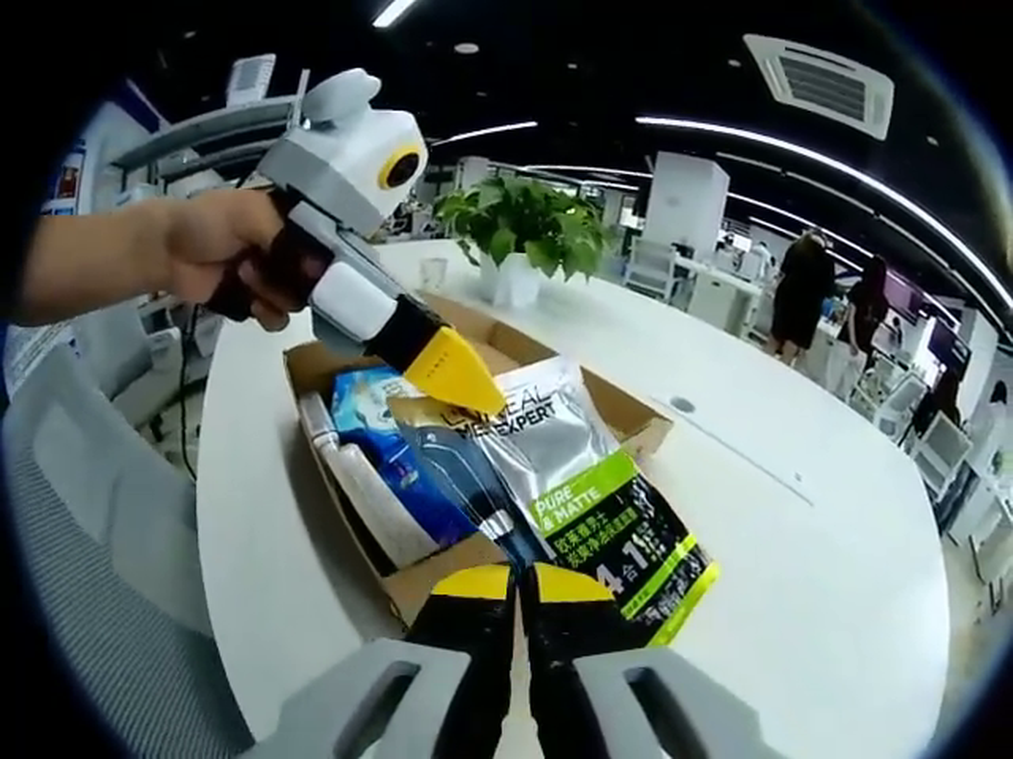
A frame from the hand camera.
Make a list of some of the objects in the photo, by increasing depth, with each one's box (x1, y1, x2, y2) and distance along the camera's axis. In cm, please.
white tube: [298, 392, 438, 569], 17.0 cm
blue plastic packet: [331, 365, 476, 549], 31.8 cm
cardboard box: [285, 296, 671, 625], 32.0 cm
green potted plant: [435, 177, 609, 307], 59.0 cm
cup: [419, 258, 448, 293], 74.0 cm
white chair: [750, 289, 774, 340], 235.3 cm
white chair: [624, 239, 677, 304], 294.0 cm

